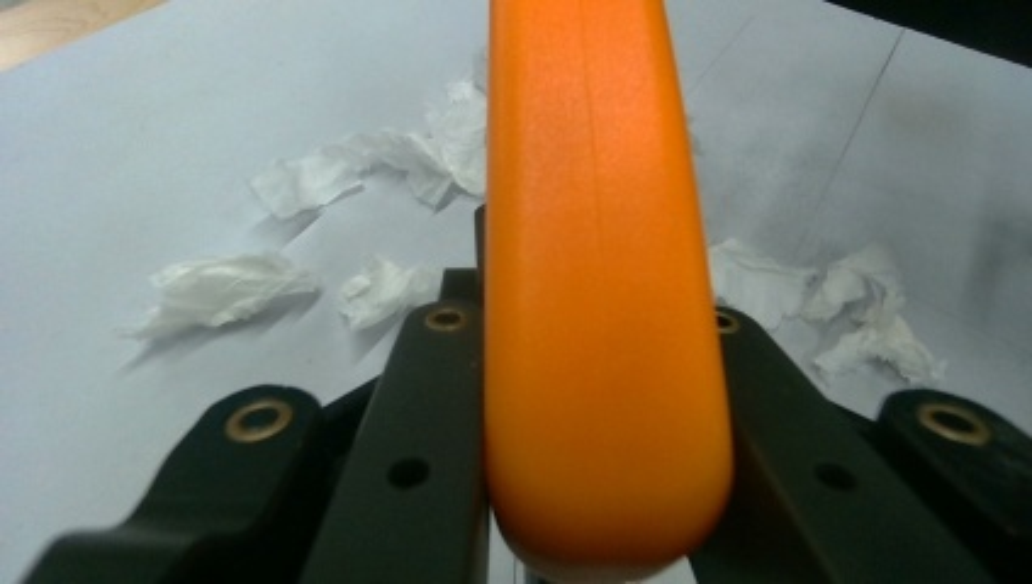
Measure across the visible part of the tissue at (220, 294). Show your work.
True size ≈ 2.4 cm
Edge pixels: (214, 259), (225, 322)
Size in the image = √((225 - 214)² + (322 - 259)²) = 64 px
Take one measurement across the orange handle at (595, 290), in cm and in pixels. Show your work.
True size ≈ 2.9 cm
Edge pixels: (488, 290), (709, 290)
Size in the image = 709 - 488 = 221 px
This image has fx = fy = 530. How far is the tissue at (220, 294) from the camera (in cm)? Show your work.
Depth = focal length × true size / size in the image = 530 × 2.4 / 64 = 19.9 cm
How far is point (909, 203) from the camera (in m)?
0.28
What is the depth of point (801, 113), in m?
0.31
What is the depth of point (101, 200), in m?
0.24
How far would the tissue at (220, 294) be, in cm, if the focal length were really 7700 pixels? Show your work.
Depth = focal length × true size / size in the image = 7700 × 2.4 / 64 = 288.8 cm
